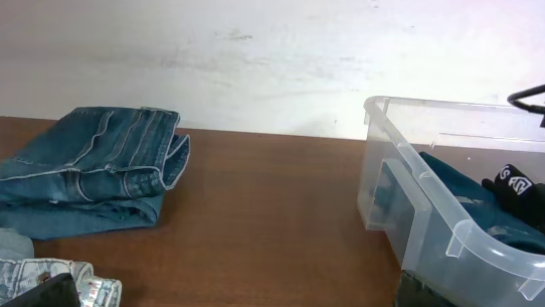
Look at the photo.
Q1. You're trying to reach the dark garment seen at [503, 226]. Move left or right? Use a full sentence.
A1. To reach the dark garment seen at [503, 226], the hand has to go right.

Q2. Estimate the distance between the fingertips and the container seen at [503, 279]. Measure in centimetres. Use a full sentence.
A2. The distance from the fingertips to the container seen at [503, 279] is 16 centimetres.

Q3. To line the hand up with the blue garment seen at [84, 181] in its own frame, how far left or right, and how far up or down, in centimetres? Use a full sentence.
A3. The in-plane displacement from the gripper axis to the blue garment seen at [84, 181] amounts to 16 centimetres left and 9 centimetres down.

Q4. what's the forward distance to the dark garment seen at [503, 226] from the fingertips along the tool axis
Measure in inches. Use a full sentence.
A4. The forward distance from the fingertips along the gripper's axis to the dark garment seen at [503, 226] is 7 inches.

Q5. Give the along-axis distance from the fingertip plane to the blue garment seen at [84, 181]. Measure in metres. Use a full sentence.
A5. Moving straight along its axis, the tool tip reaches the level of the blue garment seen at [84, 181] after 0.24 metres.

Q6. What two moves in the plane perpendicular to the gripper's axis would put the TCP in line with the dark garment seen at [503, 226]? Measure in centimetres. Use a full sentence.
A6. The alignment correction needed for the dark garment seen at [503, 226] in the gripper's own frame is 25 centimetres right and 10 centimetres down.

